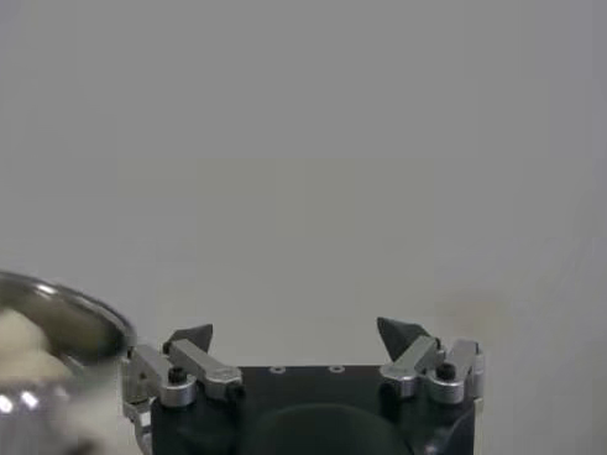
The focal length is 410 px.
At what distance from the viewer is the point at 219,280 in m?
0.629

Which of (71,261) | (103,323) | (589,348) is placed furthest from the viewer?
(71,261)

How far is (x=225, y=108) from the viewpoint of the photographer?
0.658m

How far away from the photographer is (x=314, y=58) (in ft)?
2.116

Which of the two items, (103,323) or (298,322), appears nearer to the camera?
(103,323)

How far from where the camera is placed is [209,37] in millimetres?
663

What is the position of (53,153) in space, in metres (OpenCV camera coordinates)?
(-0.430, -0.126, 0.673)

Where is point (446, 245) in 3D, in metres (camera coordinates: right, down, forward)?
(0.206, 0.026, 0.602)

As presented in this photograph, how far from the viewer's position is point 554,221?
59.3cm

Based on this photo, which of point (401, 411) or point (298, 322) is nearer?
point (401, 411)

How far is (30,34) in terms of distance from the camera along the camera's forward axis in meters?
0.681

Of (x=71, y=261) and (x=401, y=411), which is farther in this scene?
(x=71, y=261)

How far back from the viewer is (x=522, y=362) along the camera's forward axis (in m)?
0.586

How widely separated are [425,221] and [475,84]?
21.3 centimetres

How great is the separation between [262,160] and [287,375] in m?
0.515

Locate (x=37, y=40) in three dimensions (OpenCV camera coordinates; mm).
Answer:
(-462, -325, 680)

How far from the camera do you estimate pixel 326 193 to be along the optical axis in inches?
24.44

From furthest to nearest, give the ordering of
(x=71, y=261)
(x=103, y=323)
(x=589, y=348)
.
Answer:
(x=71, y=261) > (x=589, y=348) > (x=103, y=323)

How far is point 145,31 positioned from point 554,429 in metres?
0.868

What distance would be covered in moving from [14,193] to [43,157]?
8.5 cm

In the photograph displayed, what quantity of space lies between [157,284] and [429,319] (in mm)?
421

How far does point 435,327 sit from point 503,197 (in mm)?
210

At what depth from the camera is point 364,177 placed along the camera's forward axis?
24.31 inches
